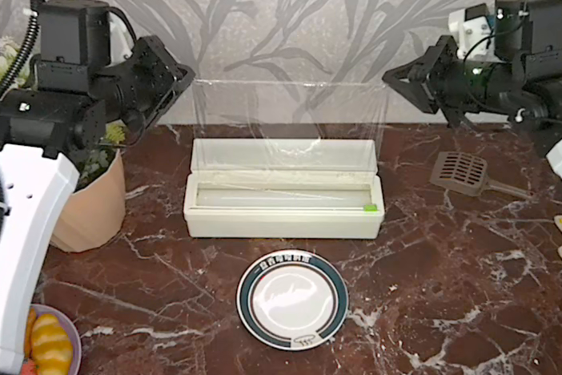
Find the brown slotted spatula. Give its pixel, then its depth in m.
(463, 172), 1.128 m
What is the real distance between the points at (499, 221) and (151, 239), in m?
0.638
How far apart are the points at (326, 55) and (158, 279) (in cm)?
52.8
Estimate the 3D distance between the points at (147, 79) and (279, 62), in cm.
54.2
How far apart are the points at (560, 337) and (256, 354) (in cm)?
48.7
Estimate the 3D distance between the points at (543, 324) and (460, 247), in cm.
18.3
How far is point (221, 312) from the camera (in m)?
0.972
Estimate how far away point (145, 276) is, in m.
1.013
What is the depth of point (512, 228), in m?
1.080
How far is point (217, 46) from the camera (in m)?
1.125
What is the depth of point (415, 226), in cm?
108.1
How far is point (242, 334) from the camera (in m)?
0.938
